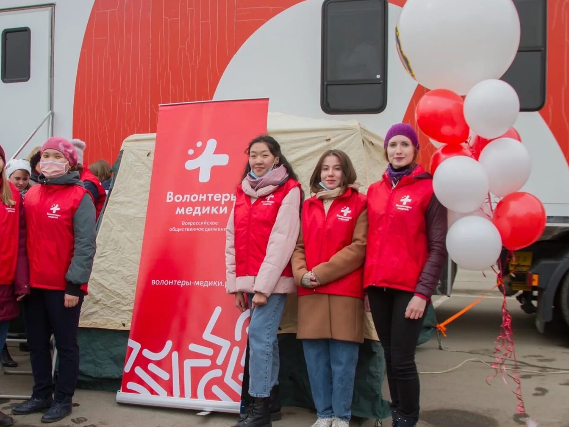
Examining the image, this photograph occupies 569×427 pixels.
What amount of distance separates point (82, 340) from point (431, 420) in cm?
246

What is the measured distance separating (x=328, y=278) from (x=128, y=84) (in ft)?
12.7

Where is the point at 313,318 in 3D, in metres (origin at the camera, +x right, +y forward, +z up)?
(0.17, 3.55, -0.60)

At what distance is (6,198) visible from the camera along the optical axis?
3.90m

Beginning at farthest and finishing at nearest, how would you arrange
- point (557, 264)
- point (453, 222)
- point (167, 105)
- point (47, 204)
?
point (557, 264)
point (167, 105)
point (47, 204)
point (453, 222)

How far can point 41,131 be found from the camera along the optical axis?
22.1 ft

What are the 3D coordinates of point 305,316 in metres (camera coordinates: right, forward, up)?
(0.12, 3.60, -0.60)

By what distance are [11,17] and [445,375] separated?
19.1 feet

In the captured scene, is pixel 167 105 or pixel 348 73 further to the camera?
pixel 348 73

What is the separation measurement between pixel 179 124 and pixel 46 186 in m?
1.04

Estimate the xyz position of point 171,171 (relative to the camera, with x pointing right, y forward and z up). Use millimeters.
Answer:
(-807, 4479, 298)

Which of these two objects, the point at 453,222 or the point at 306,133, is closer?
the point at 453,222

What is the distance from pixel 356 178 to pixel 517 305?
5435 millimetres

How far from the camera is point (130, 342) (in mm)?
4258

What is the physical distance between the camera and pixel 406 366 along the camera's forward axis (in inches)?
130

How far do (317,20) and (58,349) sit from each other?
371 centimetres

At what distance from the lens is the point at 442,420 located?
13.2 ft

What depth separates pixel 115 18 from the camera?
6.45 metres

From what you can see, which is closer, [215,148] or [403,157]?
[403,157]

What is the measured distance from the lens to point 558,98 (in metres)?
5.40

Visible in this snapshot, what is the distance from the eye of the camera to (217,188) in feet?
14.2

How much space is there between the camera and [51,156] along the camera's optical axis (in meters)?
4.01

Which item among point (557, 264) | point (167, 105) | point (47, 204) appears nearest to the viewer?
point (47, 204)
